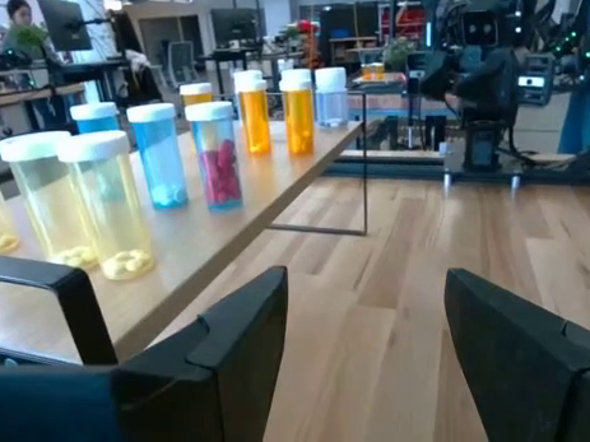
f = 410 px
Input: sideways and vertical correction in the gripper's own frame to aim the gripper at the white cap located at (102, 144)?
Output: left: 105 millimetres / up: 26 millimetres
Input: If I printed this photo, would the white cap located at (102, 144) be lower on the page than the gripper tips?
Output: no
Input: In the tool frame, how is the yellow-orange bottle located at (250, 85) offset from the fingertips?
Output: left: 85 millimetres / up: 40 millimetres / forward: 272 millimetres
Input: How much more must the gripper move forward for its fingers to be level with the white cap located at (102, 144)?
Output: about 69 millimetres
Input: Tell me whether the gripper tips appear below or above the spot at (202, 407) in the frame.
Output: above
